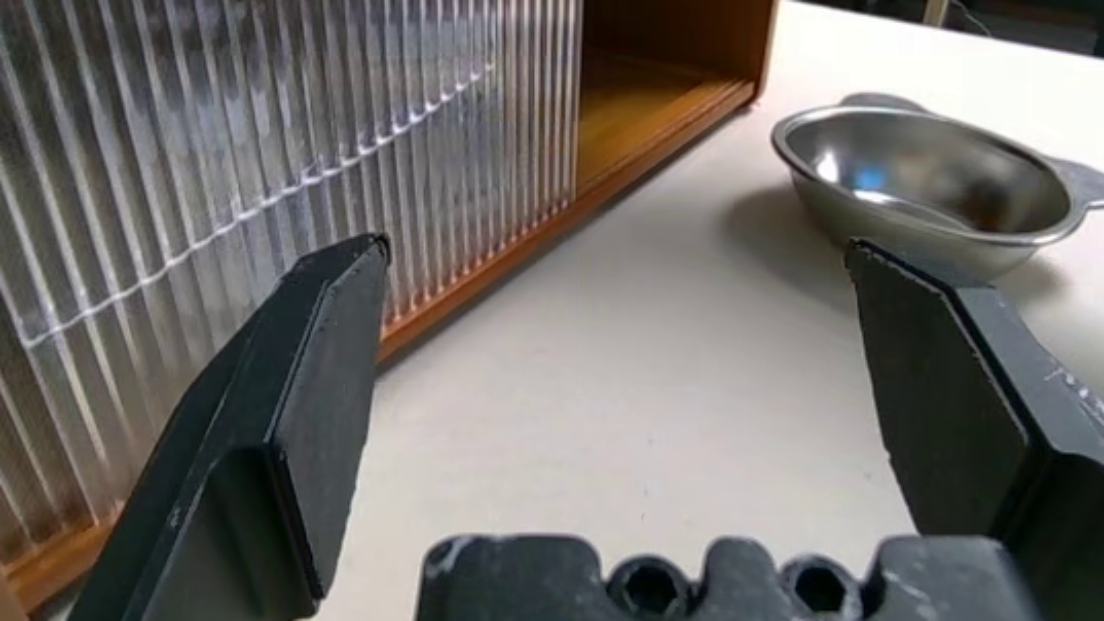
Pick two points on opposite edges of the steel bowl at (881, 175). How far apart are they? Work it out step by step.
Physical span ≈ 13.6 cm
Edges: (771, 135), (1059, 239)
Span in the image = √((1059 - 771)² + (239 - 135)²) = 306 px
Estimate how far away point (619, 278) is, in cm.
36.4
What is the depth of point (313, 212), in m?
0.247
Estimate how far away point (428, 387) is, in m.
0.293
